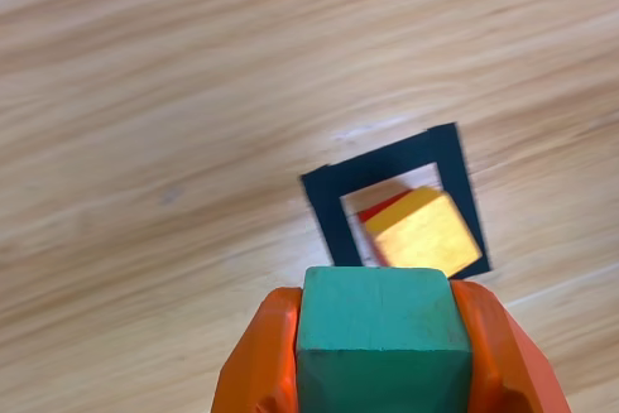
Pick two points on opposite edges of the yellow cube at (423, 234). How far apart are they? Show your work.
Actual size ~ 4.4 cm
Edges: (381, 258), (460, 214)
Size in pixels = sqrt((460 - 381)**2 + (258 - 214)**2) = 90 px
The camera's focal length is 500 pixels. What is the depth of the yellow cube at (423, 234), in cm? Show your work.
Distance from the camera = focal length * actual size / size in pixels = 500 * 4.4 / 90 = 24.4 cm
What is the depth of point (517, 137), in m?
0.313
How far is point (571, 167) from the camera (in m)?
0.324
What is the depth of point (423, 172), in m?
0.313
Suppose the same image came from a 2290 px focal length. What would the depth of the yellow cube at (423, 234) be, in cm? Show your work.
Distance from the camera = focal length * actual size / size in pixels = 2290 * 4.4 / 90 = 112.0 cm
